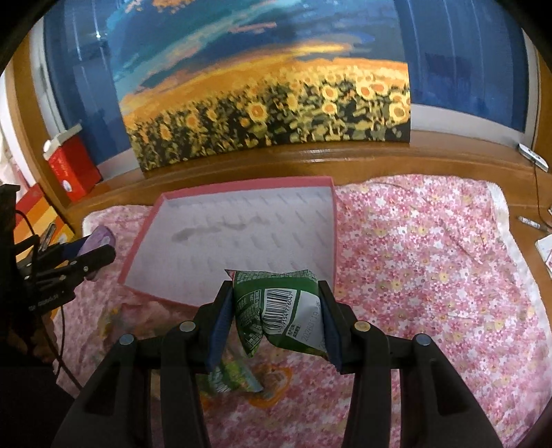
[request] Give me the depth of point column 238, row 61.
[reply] 0.220 meters
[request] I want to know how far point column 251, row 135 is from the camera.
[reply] 0.291 meters
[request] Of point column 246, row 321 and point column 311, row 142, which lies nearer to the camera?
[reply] Point column 246, row 321
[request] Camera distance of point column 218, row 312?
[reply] 0.082 meters
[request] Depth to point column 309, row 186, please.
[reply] 0.270 meters
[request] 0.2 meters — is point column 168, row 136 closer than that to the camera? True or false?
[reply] False
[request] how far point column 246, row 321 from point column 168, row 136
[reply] 0.351 meters
